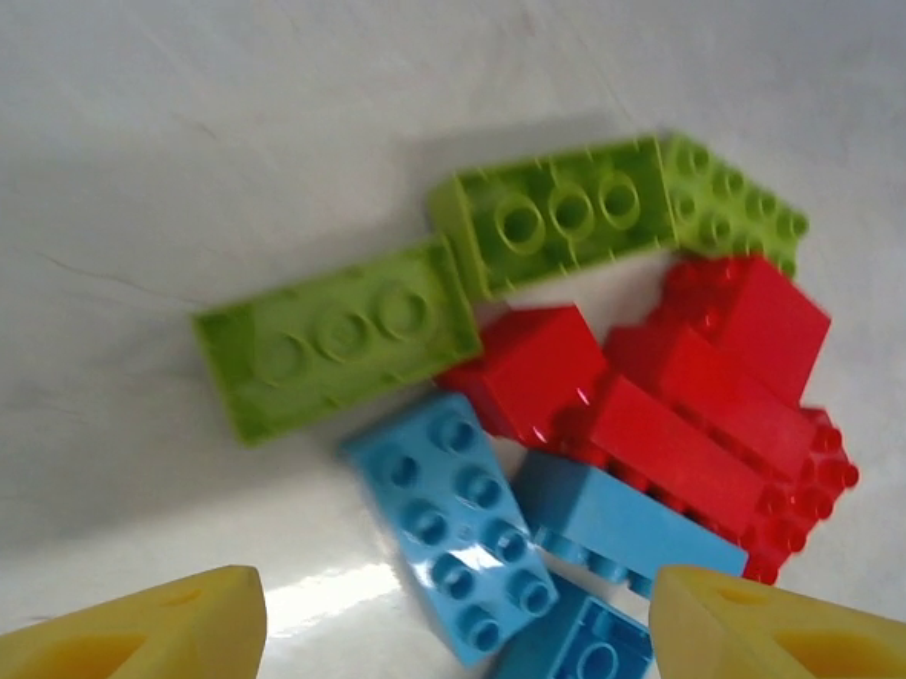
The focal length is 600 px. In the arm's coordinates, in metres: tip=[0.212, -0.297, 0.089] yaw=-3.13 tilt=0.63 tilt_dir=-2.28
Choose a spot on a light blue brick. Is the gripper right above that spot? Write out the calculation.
Light blue brick: pixel (454, 521)
Spot straight below the gripper: (338, 508)
Gap right in the image ≈ 0.023 m
Gap up in the image ≈ -0.002 m
Image right, in the arm's axes = (cos(yaw), sin(yaw)) = (cos(-3.13), sin(-3.13)) = (-1.000, -0.012)
Image up, in the arm's axes = (-sin(yaw), cos(yaw)) = (0.012, -1.000)
Move = gap right × image right + gap up × image up = 0.023 × (-1.000, -0.012) + (-0.002) × (0.012, -1.000) = (-0.023, 0.002) m
New position = tip + move = (0.212, -0.297) + (-0.023, 0.002) = (0.189, -0.295) m
Distance to move = √((-0.023)² + 0.002²) = 0.023 m
Lined up (within 0.02 m)? 0.023 ≥ 0.02, so no
